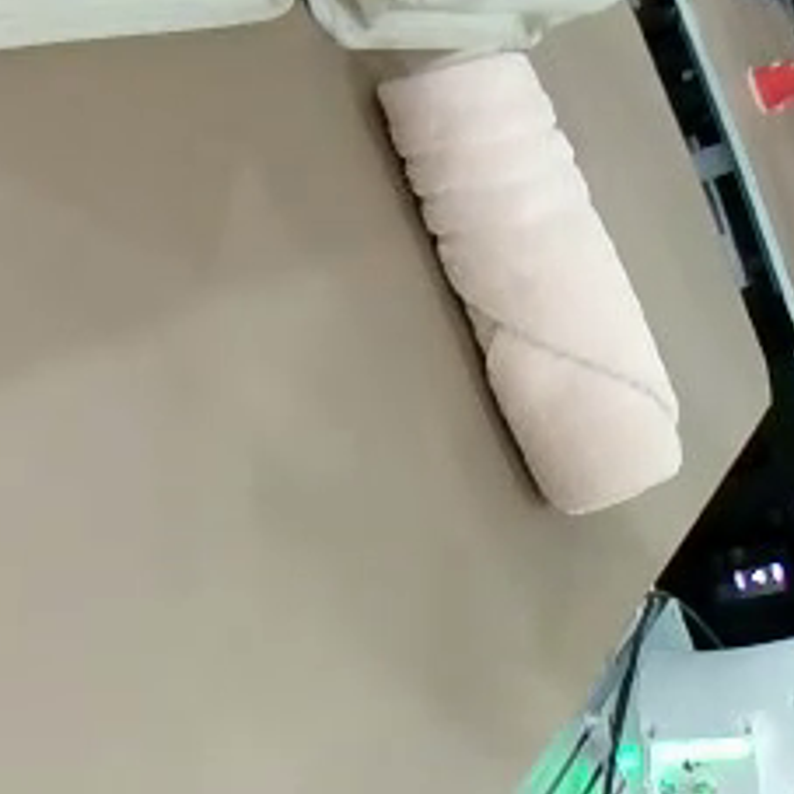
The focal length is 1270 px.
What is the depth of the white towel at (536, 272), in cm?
56.6
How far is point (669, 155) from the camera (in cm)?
99.2
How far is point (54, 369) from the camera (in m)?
0.34
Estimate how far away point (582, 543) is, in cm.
62.6
